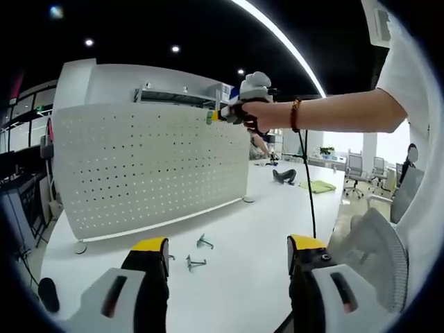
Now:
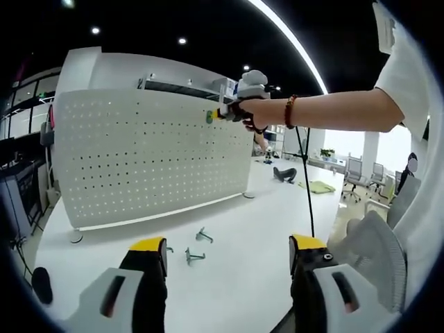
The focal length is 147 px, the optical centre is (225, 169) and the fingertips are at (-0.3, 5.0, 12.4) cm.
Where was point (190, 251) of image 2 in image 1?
[191, 258]
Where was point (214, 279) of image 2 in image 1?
[214, 284]
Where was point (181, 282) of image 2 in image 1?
[183, 287]
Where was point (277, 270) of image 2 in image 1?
[276, 273]
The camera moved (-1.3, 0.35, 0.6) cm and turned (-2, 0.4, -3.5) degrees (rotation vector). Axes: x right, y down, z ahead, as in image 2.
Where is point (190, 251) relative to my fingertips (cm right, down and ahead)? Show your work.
Match in image 1: (191, 258)
Lens distortion: too large to triangulate
Depth by eye ≈ 29.8 cm
Right of the camera ≈ -8.1 cm
Down from the camera ≈ 19.1 cm
Offset = (right, down, depth) - fingertips = (-8.1, 19.1, 29.8) - (-0.3, 5.0, 12.4) = (-7.8, 14.1, 17.4) cm
Between the fingers? no
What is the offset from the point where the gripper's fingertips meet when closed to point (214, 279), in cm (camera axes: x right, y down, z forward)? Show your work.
Match in image 1: (214, 284)
Lens distortion: too large to triangulate
Depth by eye ≈ 22.6 cm
Right of the camera ≈ -2.3 cm
Down from the camera ≈ 21.4 cm
Offset = (right, down, depth) - fingertips = (-2.3, 21.4, 22.6) - (-0.3, 5.0, 12.4) = (-2.0, 16.4, 10.2) cm
Between the fingers? no
